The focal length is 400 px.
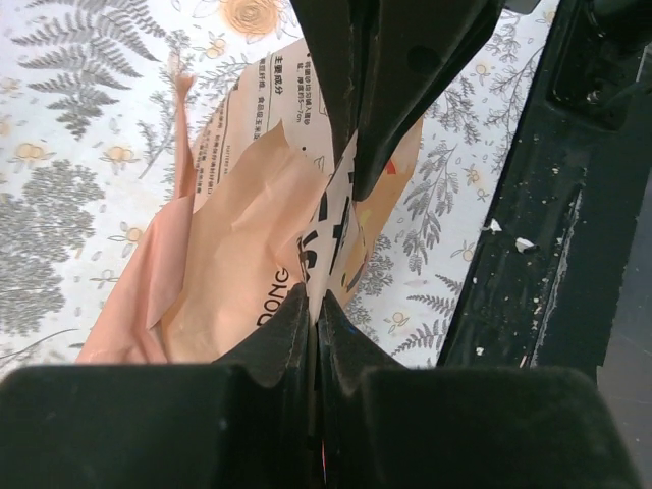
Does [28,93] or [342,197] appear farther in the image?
[28,93]

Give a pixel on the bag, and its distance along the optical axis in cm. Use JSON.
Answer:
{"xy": [245, 234], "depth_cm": 15.6}

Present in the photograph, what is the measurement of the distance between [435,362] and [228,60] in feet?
0.896

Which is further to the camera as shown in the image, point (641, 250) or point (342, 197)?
point (641, 250)

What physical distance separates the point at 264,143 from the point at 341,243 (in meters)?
0.075

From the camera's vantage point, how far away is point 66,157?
0.276 metres

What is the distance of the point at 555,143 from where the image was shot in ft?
1.095

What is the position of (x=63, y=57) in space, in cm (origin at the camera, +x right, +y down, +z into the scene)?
(-18.6, -13.9, 28.8)

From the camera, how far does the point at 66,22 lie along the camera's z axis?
0.293 m

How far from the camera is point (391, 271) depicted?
0.293 m

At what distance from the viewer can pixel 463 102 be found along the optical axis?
32.5cm

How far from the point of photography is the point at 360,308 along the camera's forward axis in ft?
0.937

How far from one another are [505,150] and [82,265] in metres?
0.329

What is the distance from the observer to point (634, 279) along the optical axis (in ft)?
1.046

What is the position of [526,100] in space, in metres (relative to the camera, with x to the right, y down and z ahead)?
(0.178, -0.126, 0.338)

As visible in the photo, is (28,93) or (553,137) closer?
(28,93)

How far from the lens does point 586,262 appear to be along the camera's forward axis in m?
0.316

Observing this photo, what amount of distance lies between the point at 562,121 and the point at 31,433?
40.4 cm
